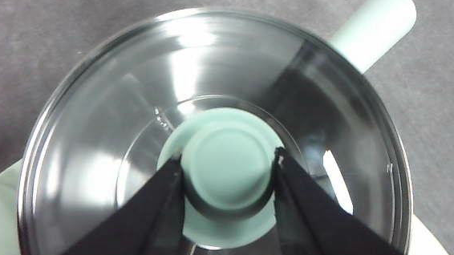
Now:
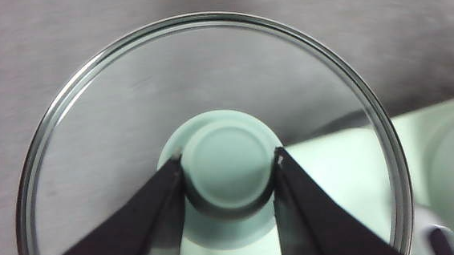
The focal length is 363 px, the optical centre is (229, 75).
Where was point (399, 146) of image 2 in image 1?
moved
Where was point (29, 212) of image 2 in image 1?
moved
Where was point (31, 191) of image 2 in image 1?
moved
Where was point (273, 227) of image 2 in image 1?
moved
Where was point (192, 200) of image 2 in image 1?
on the gripper
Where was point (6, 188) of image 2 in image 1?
out of view
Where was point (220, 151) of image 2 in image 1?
moved
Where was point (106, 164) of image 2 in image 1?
out of view
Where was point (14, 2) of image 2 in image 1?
out of view
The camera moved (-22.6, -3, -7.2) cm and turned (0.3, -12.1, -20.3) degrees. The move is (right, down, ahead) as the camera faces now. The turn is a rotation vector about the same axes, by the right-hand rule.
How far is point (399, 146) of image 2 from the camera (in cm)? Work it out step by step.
In image 1: it moved, so can't triangulate
Estimated depth ≈ 15.6 cm
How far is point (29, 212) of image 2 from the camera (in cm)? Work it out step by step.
In image 1: it moved, so can't triangulate
Estimated depth ≈ 13.8 cm
